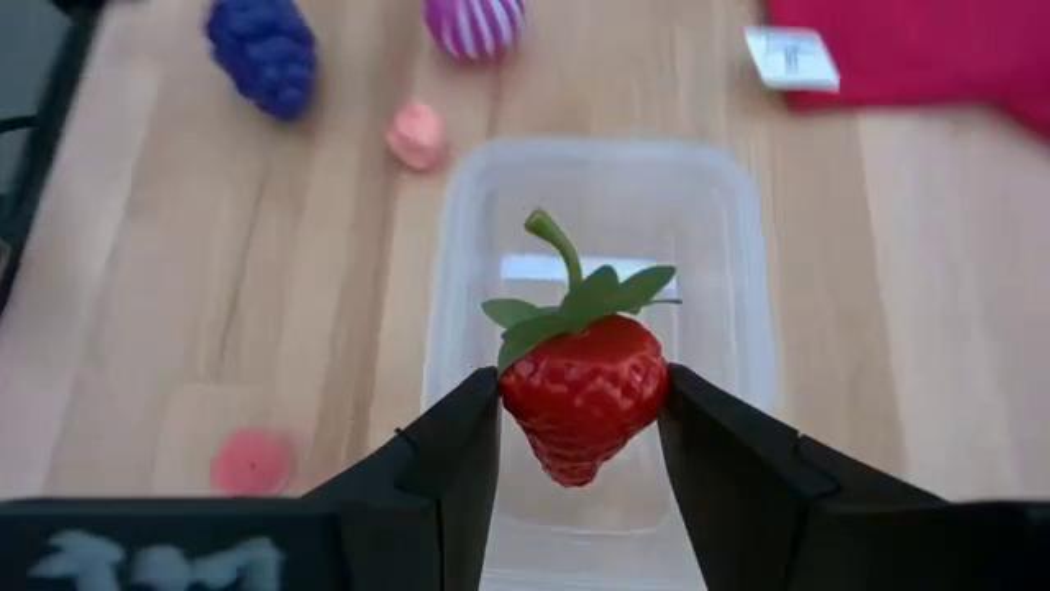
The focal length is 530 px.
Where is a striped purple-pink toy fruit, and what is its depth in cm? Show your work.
Location: (476, 25)
Edge pixels: (429, 30), (519, 30)
Size in pixels = 519 − 429 = 90 px
Actual size ≈ 4.5 cm
Depth = focal length × actual size ÷ size in pixels = 530 × 4.5 ÷ 90 = 26.5 cm
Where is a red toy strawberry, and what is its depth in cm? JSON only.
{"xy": [581, 360], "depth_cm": 9.3}
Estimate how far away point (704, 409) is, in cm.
8.2
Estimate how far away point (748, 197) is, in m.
0.204
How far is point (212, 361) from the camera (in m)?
0.244
